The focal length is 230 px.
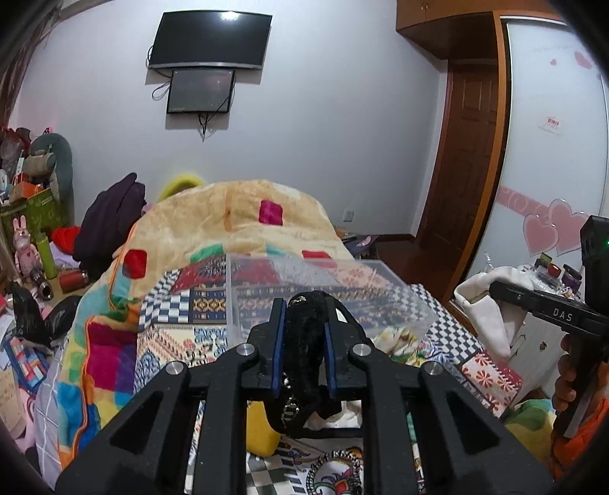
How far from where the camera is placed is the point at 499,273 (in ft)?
0.609

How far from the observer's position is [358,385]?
0.062 meters

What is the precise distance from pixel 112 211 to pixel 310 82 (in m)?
1.438

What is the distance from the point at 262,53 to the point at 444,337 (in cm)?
162.8

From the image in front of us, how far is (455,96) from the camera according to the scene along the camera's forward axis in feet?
5.146

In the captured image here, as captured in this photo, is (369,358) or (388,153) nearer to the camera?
(369,358)

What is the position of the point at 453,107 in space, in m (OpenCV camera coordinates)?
(1.435, -1.328, 1.622)

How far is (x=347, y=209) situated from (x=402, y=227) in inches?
30.19

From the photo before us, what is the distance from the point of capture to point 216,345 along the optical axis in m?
0.253

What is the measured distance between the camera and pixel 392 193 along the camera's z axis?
2.043m

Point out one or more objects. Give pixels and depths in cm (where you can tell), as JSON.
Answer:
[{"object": "clear plastic bin", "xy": [324, 282]}, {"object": "piled beige blanket", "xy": [247, 213], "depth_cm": 74.1}, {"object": "patterned bedspread", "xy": [114, 343], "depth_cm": 32.2}]

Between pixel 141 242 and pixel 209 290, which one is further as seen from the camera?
pixel 141 242

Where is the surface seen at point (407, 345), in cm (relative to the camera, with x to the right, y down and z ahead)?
(10.9, 10.6, 21.5)

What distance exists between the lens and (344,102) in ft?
4.890

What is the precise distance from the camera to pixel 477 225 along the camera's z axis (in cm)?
106.0

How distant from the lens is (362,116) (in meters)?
1.592

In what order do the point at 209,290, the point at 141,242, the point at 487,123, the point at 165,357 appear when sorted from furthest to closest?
the point at 487,123
the point at 141,242
the point at 209,290
the point at 165,357

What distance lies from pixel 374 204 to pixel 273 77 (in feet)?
4.451
